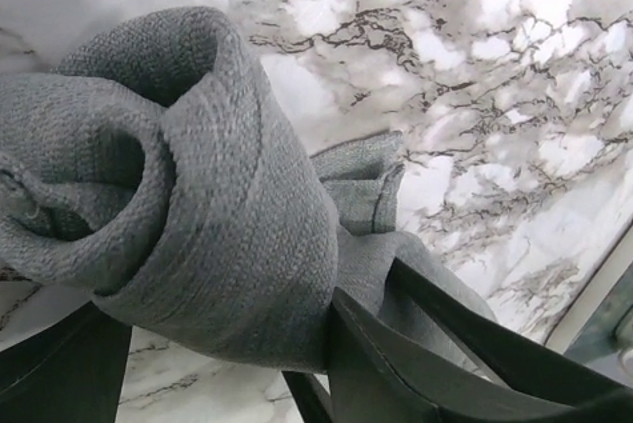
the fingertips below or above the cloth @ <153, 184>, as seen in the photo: Below
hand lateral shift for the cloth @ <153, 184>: Left: 1.0cm
